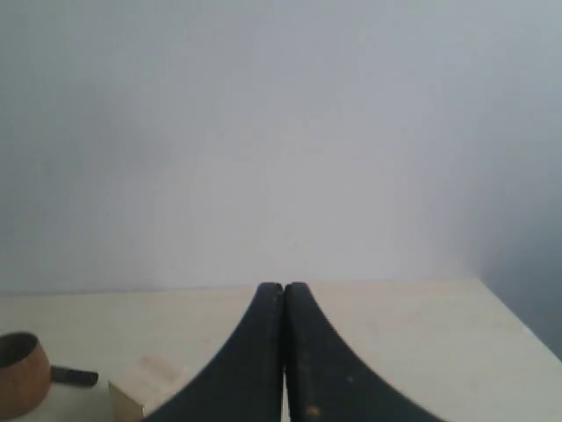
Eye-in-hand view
nearer of the spot at pixel 272,296 and the spot at pixel 139,73 = spot at pixel 272,296
distance camera to the spot at pixel 205,299 (inches) = 28
estimated depth of the spot at pixel 191,148 (inches) = 25
the spot at pixel 378,383 depth (from camera) (inches) = 3
the spot at pixel 295,120 range from camera (inches) = 25
